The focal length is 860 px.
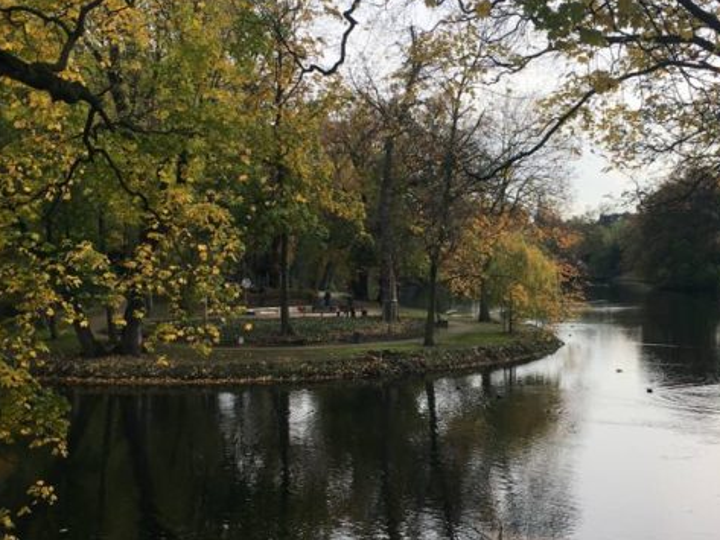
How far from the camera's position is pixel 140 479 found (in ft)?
52.5

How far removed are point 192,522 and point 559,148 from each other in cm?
2251

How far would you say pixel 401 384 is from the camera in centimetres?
2697

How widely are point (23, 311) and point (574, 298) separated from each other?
35909mm

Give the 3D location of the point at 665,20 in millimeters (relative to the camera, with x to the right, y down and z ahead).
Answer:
(2642, -2160, 7206)

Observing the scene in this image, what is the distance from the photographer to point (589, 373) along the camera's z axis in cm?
2931

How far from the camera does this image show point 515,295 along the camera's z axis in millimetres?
37358

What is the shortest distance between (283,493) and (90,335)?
15205 mm

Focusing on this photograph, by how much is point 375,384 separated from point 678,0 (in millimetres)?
20280

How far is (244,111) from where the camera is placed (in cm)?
2342

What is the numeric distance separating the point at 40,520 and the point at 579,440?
11009mm

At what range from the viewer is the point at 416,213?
3707 cm

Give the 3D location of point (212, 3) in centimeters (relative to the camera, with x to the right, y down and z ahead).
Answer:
(-236, -429, 1403)

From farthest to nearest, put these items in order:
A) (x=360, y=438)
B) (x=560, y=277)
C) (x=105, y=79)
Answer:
(x=560, y=277)
(x=105, y=79)
(x=360, y=438)

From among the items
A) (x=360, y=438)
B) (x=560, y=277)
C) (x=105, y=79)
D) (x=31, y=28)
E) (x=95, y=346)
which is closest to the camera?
(x=31, y=28)

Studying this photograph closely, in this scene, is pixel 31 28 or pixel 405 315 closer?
pixel 31 28

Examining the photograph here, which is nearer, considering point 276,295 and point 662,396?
point 662,396

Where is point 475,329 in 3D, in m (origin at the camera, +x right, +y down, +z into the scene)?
(5.27, 2.70, 38.88)

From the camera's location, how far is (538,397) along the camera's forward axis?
24.6m

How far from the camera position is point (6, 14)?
7008mm

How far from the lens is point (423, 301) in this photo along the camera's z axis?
191ft

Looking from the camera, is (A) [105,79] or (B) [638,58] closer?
(B) [638,58]

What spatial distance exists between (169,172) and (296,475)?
7.36m
